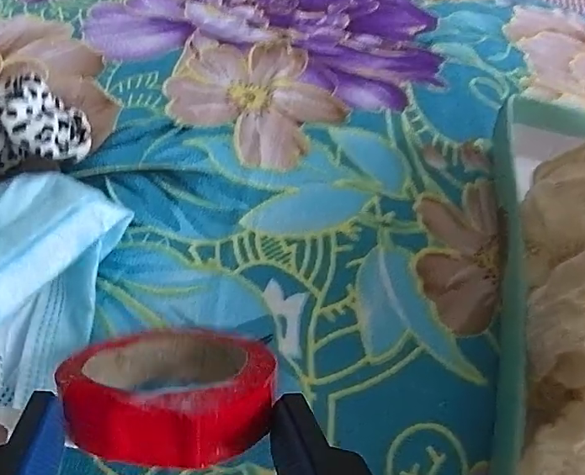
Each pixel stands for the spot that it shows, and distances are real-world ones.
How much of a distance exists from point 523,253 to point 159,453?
0.383ft

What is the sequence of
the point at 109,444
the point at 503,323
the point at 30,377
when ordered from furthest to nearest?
the point at 503,323, the point at 30,377, the point at 109,444

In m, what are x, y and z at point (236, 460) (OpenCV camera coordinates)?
(-0.014, 0.064, 0.140)

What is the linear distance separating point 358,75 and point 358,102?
2.1cm

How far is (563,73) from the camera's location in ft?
0.828

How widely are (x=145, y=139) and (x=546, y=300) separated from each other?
16.9cm

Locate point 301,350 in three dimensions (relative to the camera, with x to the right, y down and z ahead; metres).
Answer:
(0.004, 0.035, 0.160)

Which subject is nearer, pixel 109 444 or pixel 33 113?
pixel 109 444

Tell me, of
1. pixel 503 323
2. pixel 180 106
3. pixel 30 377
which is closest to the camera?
pixel 30 377

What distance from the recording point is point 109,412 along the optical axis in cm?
9.9

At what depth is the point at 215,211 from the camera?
0.192 m

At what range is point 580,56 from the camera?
26.4 cm

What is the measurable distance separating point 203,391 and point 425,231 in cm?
11.2

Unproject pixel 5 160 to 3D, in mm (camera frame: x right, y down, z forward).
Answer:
(-102, -29, 164)

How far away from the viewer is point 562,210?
138 millimetres

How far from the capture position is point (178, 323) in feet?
0.536

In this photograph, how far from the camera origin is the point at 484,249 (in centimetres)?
18.5

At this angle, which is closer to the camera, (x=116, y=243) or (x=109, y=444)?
(x=109, y=444)

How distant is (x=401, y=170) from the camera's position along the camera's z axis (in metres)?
0.205

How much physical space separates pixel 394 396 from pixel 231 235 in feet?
0.262

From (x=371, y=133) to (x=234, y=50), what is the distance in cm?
8.7

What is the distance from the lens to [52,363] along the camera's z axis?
143 mm

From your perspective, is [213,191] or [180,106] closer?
[213,191]
